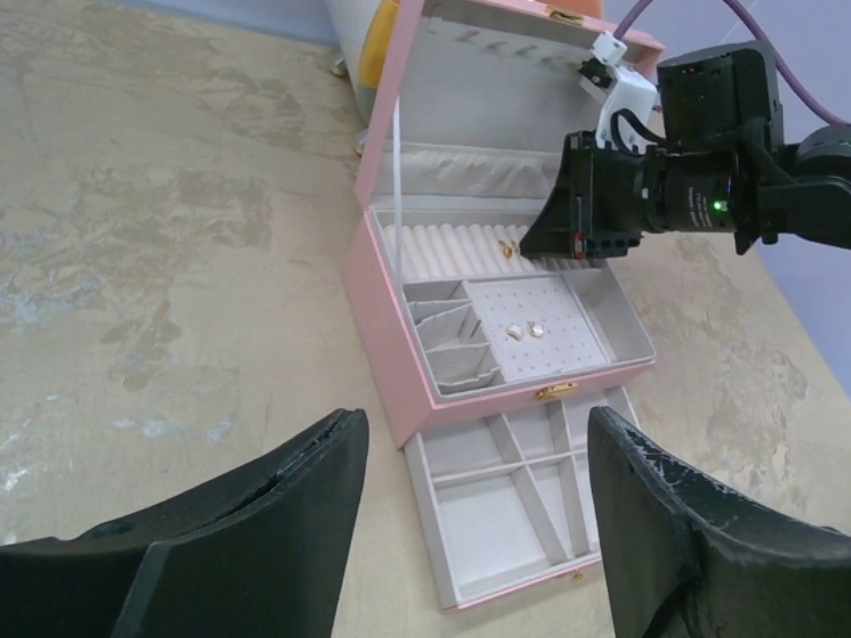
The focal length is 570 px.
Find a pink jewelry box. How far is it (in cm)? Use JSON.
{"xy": [507, 339], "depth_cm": 45.1}
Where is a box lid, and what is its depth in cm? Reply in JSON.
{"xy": [479, 76], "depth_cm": 42.4}
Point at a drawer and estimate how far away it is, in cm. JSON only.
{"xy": [499, 465], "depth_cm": 44.3}
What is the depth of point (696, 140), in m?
0.373
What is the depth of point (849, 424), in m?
0.754
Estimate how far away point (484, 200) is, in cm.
51.9
